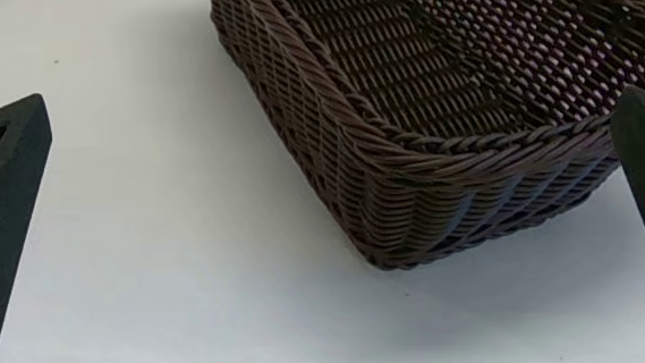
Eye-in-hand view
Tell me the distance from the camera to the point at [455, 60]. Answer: 17.9 inches
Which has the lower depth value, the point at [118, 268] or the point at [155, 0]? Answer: the point at [118, 268]
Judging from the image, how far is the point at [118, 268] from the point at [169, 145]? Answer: 3.5 inches
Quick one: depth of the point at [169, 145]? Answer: 15.3 inches
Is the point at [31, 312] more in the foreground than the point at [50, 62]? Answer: yes
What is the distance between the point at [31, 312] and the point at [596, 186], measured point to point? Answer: 10.3 inches
